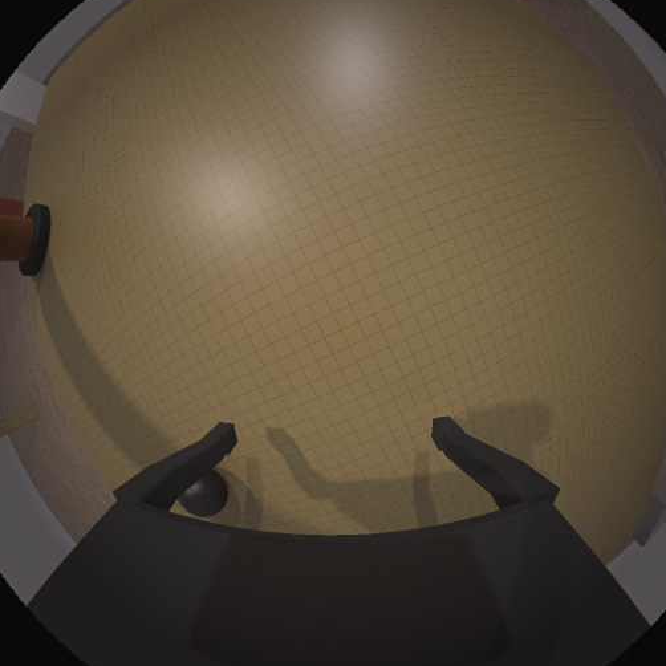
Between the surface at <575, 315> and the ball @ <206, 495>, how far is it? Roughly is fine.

about 302 mm

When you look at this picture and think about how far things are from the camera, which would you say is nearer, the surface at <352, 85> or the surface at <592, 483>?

the surface at <352, 85>

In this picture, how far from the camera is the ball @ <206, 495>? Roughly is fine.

about 145 mm

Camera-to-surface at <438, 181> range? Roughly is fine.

about 136 mm

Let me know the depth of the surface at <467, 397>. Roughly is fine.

about 156 mm

